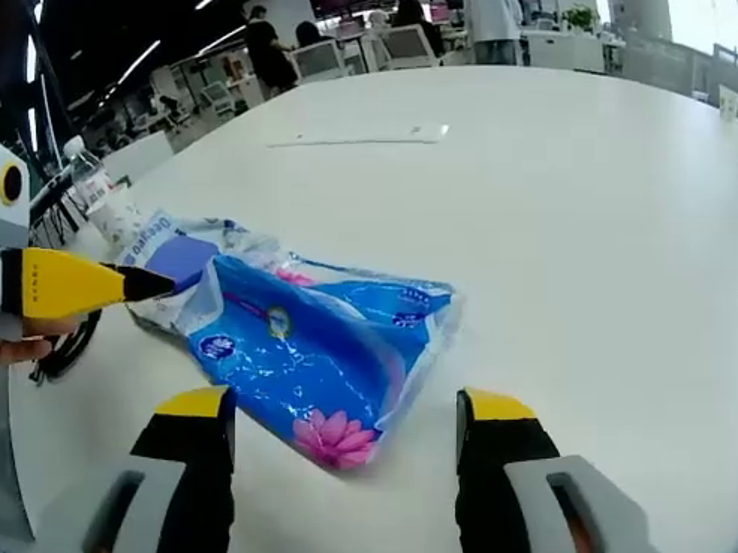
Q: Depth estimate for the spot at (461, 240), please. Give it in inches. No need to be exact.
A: I'd say 8in.
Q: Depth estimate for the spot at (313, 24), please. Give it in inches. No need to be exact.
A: I'd say 89in.
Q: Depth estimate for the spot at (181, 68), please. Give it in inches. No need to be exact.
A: I'd say 150in.
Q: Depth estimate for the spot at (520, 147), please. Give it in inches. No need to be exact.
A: I'd say 12in.
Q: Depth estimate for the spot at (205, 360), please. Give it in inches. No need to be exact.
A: I'd say 6in.
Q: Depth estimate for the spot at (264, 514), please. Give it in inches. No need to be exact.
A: I'd say 4in.
